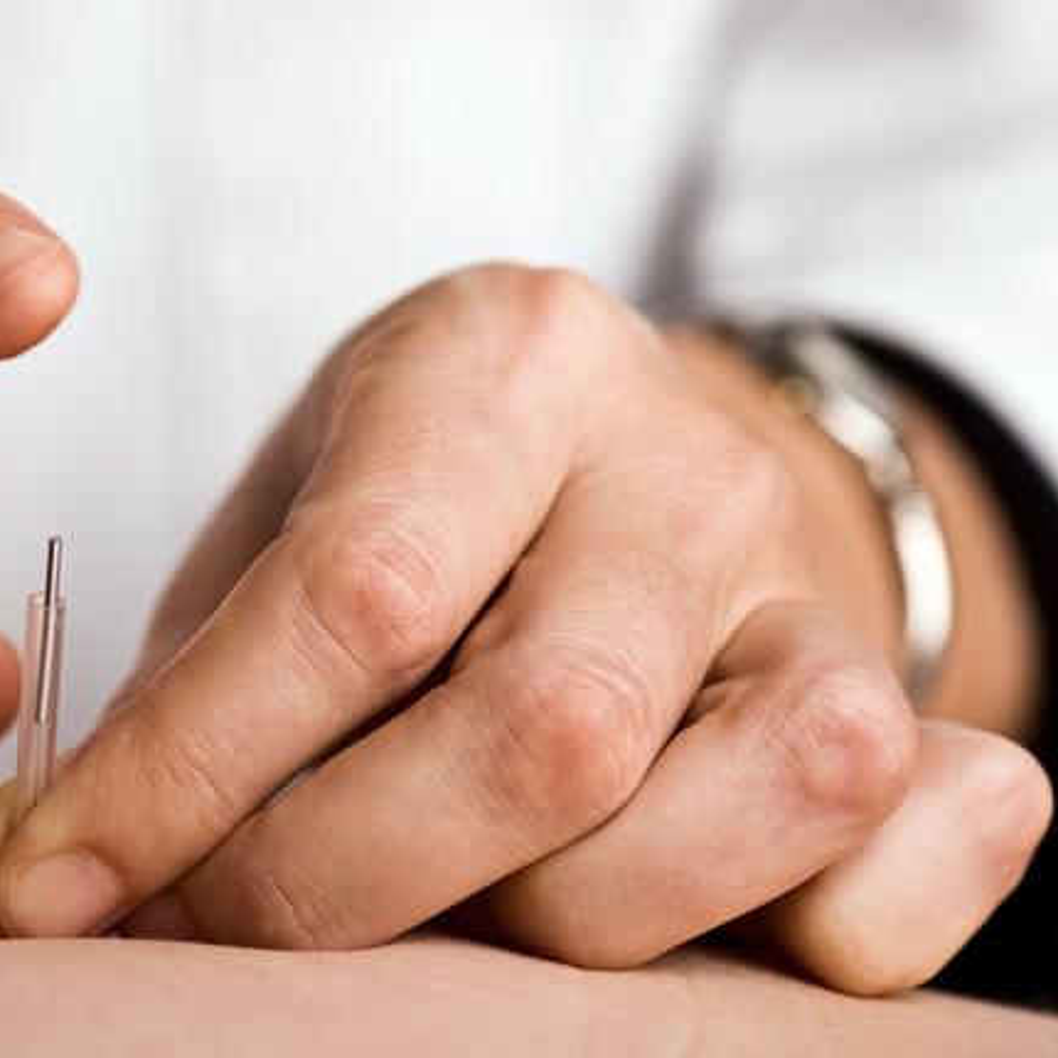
The 3D distance between the plastic guide tube at [40, 687] and the spot at [109, 754] comes to 18 mm.
The estimated depth of the plastic guide tube from the camera is 358 mm.
The range from the camera to the spot at [864, 840] is 347 mm.
Relative to the camera, the spot at [756, 776] sits at a depth of 342 mm.
The spot at [542, 889] sits 344 mm from the camera.
Going straight from the spot at [864, 840] to the spot at [542, 889] covers 36 mm.
